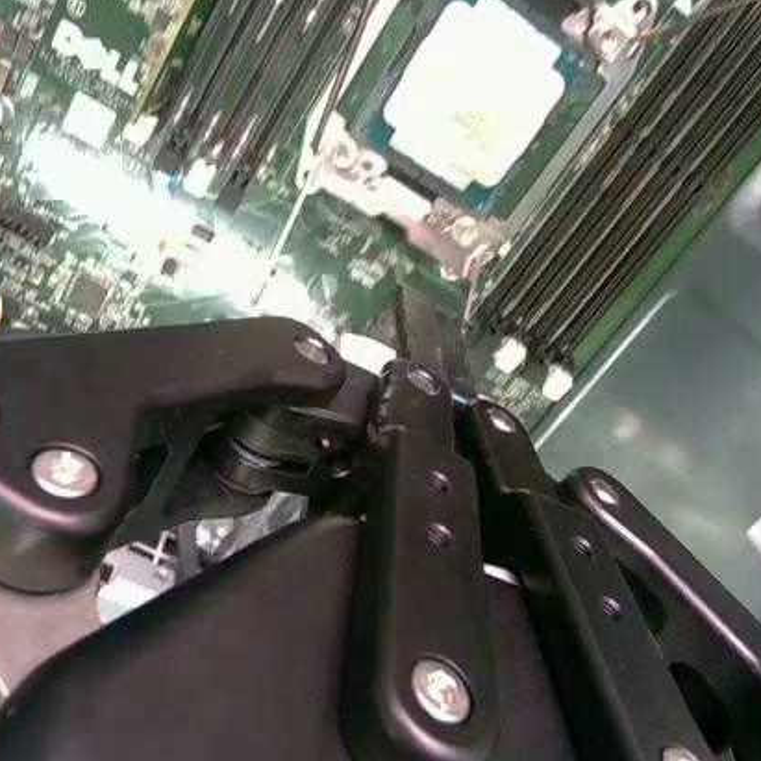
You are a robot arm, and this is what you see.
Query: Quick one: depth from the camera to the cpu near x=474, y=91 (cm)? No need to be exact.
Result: 22cm.
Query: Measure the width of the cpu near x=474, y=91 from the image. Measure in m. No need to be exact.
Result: Best guess: 0.04m.
